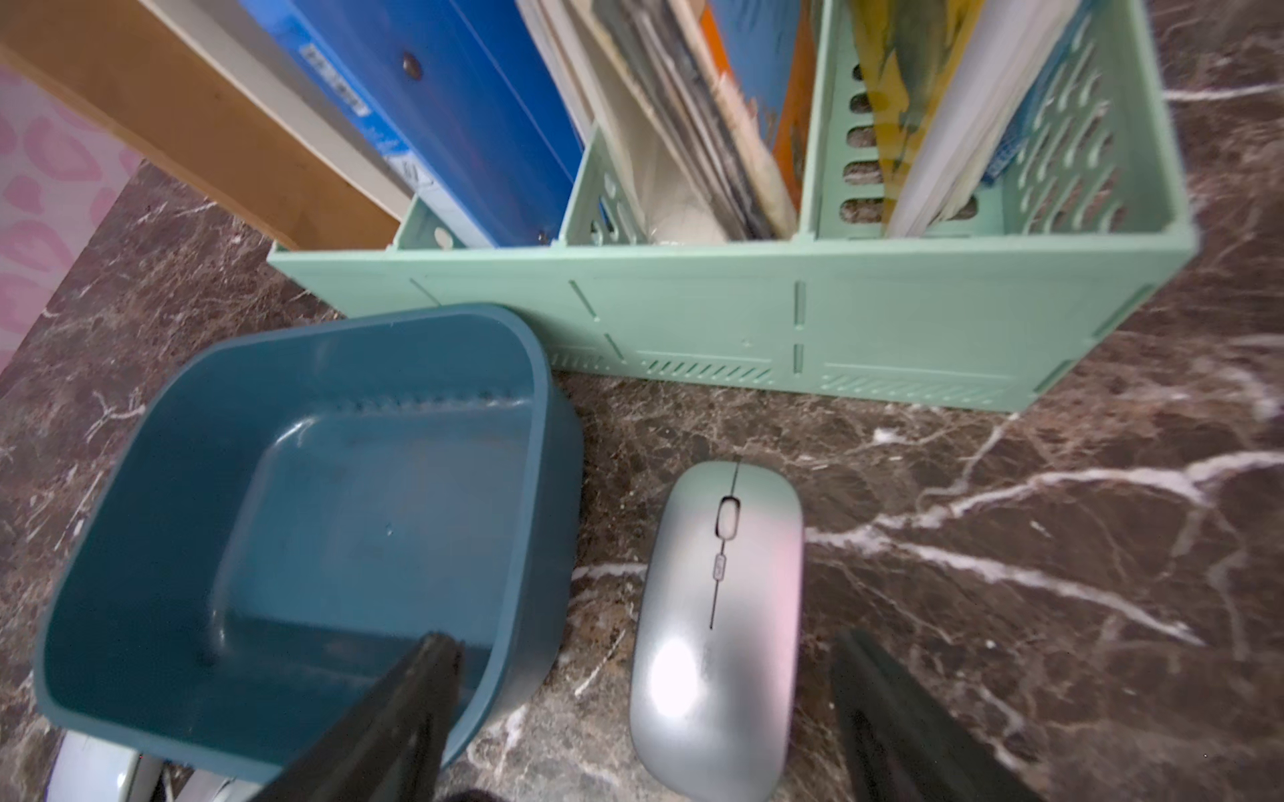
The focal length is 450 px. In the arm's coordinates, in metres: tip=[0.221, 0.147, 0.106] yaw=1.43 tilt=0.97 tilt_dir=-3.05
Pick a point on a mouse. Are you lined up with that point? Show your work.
Mouse: at (715, 653)
Where the gripper would land if lowered vertically: (704, 655)
Error right in the image ≈ 0.004 m
Error up in the image ≈ 0.001 m
Image right, in the arm's axes = (cos(yaw), sin(yaw)) = (cos(1.43), sin(1.43)) = (0.140, 0.990)
Image up, in the arm's axes = (-sin(yaw), cos(yaw)) = (-0.990, 0.140)
Move = error right × image right + error up × image up = 0.004 × (0.140, 0.990) + 0.001 × (-0.990, 0.140) = (0.000, 0.004) m
New position = tip + move = (0.221, 0.147) + (0.000, 0.004) = (0.221, 0.151) m
Length of the move = √(0.000² + 0.004²) = 0.004 m
Lined up (within 0.02 m)? 0.004 < 0.02, so yes
